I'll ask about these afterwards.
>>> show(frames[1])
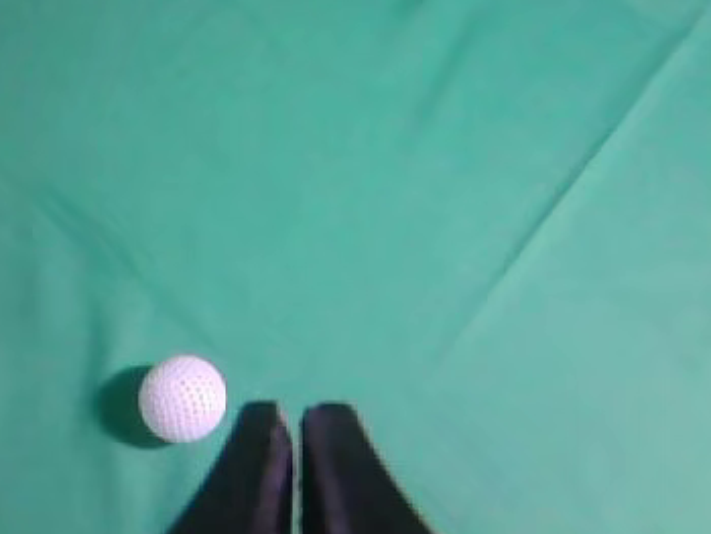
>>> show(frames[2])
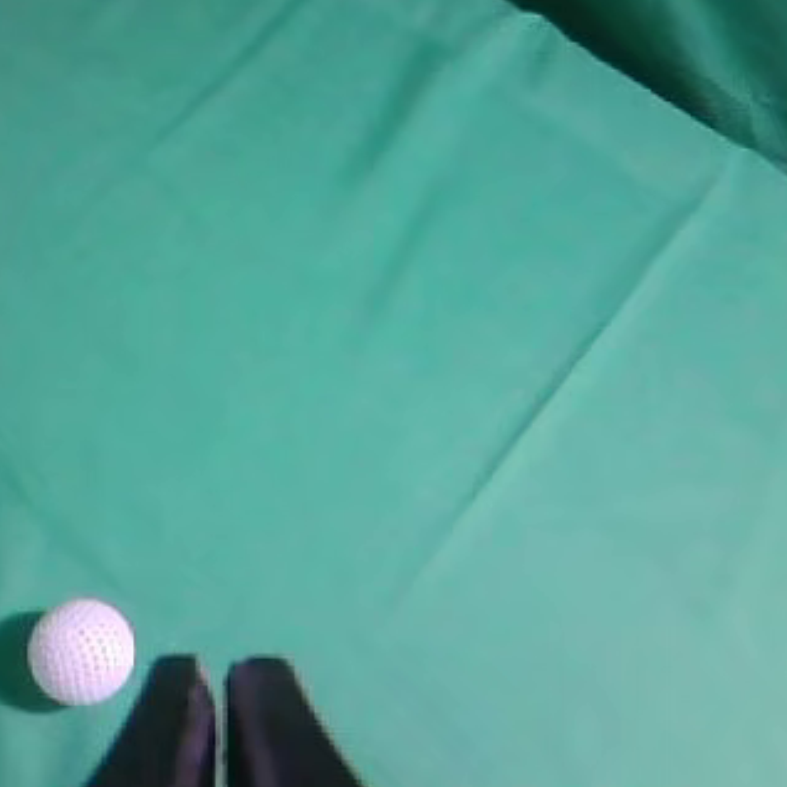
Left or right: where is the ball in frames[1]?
Left
